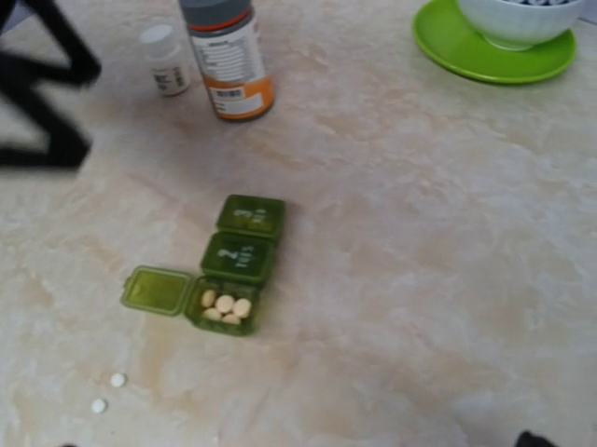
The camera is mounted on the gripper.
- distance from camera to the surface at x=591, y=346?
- About 240 mm
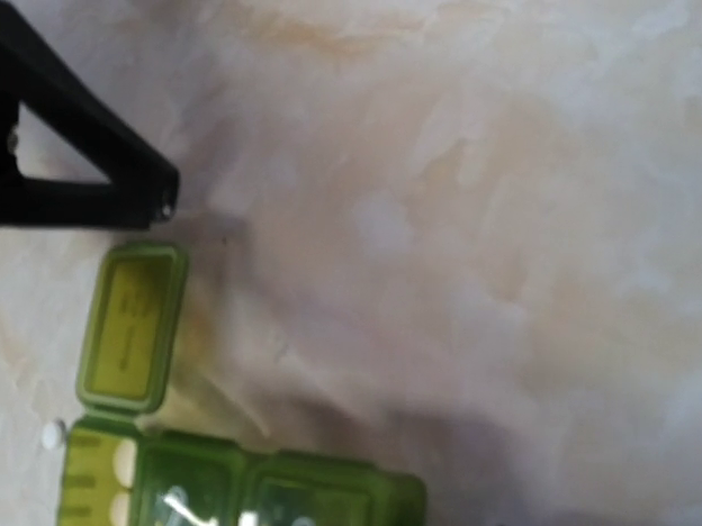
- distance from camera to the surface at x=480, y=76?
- About 131 mm
